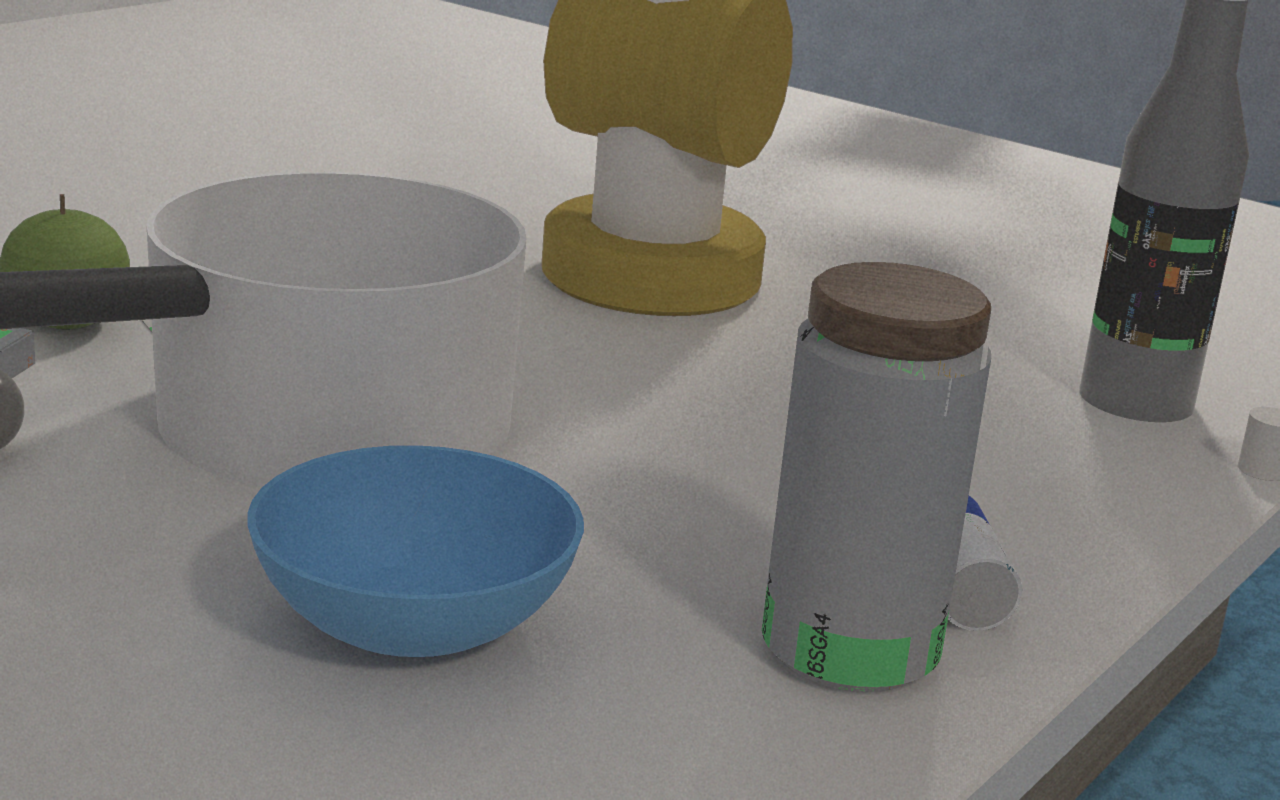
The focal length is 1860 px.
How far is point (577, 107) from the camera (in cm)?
103.6
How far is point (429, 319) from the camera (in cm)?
78.9
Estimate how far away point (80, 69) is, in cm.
143.7
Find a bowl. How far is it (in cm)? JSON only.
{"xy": [414, 545], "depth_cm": 75.0}
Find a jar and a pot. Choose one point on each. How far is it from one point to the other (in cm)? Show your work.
Jar: pixel (876, 473), depth ≈ 65.2 cm
Pot: pixel (308, 347), depth ≈ 77.8 cm
Gap in the image plane ≈ 22.7 cm
Depth gap = 77.8 - 65.2 = 12.6 cm
Distance = √(gap in the image plane² + depth gap²) = √(22.7² + 12.6²) = 26.0 cm
